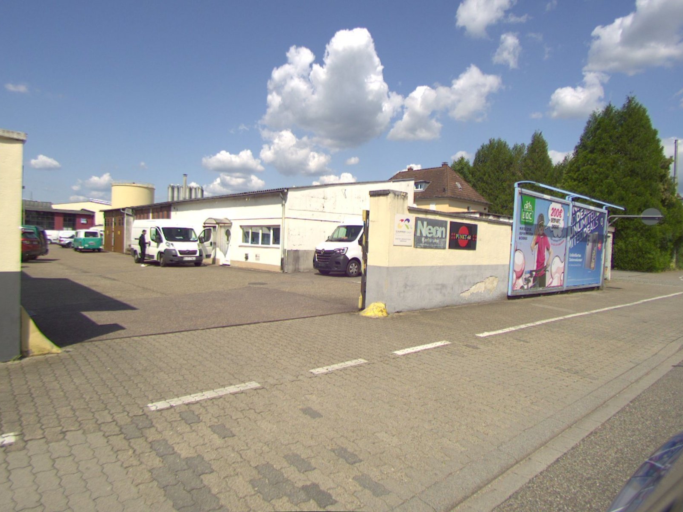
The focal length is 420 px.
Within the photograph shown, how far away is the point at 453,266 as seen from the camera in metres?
9.83

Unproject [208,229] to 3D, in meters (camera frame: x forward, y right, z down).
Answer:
(24.41, -7.80, -1.50)

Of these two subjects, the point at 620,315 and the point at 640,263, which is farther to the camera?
the point at 640,263

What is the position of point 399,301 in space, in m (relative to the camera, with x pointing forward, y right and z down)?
(8.52, 1.15, 0.87)

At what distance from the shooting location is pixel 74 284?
12.0 metres

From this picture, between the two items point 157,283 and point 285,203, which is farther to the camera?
point 285,203

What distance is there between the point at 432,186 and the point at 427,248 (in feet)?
133

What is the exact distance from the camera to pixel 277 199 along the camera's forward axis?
19.1 metres

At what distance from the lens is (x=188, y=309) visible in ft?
26.2

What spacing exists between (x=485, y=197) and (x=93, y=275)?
146 ft

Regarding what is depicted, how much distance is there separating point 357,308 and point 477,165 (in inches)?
2194

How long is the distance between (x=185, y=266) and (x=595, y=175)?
1288 inches

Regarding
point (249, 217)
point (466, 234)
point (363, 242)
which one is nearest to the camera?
point (363, 242)

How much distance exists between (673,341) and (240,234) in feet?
59.3

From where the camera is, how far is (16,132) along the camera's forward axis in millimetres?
4140

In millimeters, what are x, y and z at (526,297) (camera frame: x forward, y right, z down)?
(12272, 5193, 1130)

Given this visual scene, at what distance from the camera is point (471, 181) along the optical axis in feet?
189

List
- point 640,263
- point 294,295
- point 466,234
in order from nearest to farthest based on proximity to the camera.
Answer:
point 466,234
point 294,295
point 640,263

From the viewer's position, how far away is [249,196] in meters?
20.9

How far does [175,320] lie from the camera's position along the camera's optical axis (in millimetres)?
6782

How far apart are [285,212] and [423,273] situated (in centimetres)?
1073

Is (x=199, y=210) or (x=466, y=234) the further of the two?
(x=199, y=210)

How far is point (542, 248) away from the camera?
12.8 metres
